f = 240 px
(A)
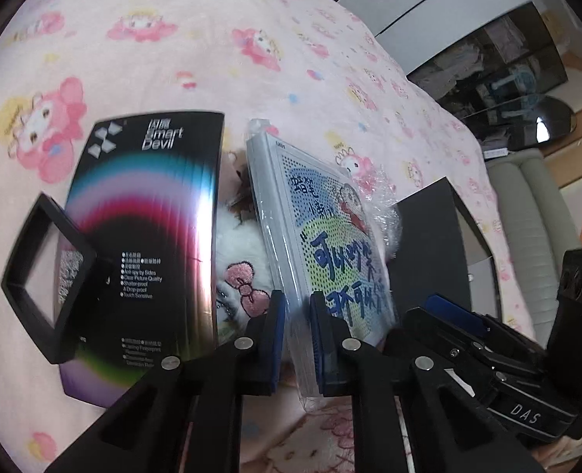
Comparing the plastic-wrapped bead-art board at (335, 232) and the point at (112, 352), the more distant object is the plastic-wrapped bead-art board at (335, 232).
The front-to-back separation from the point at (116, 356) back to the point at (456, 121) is eighty-three centimetres.
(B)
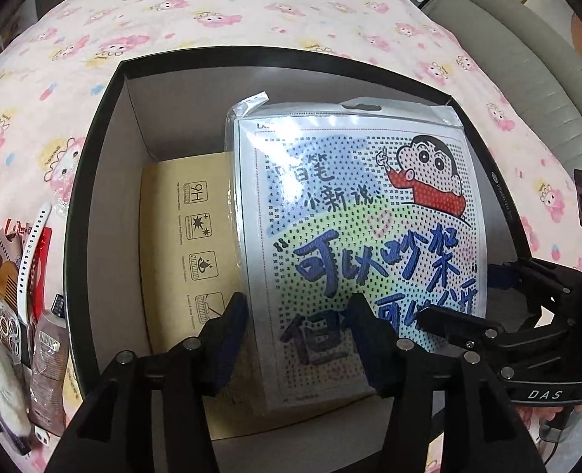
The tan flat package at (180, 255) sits fifteen centimetres from the camera.
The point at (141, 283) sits fourteen centimetres from the camera.
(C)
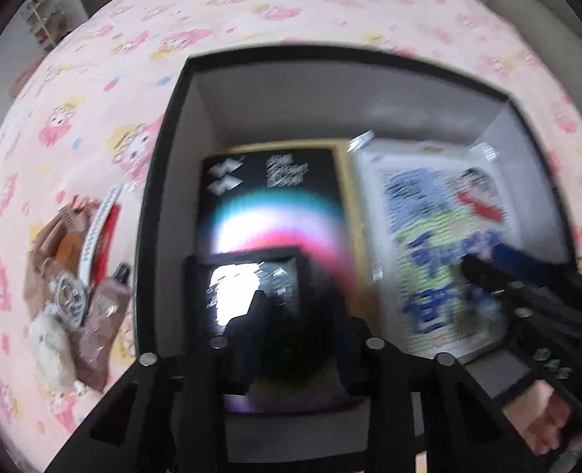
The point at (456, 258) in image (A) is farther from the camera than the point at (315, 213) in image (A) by six centimetres.
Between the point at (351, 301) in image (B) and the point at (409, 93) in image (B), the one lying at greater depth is the point at (409, 93) in image (B).
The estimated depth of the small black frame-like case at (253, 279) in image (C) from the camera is fourteen centimetres.
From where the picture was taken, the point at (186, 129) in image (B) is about seventeen centimetres away.
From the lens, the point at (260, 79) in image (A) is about twenty-three centimetres away.
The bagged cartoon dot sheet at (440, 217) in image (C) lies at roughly sixteen centimetres from the camera.
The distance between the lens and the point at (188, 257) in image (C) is thirteen centimetres.
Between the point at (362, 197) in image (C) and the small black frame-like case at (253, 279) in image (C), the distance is nine centimetres.
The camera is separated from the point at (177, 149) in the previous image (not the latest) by eighteen centimetres.
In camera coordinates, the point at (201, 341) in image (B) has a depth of eight centimetres.
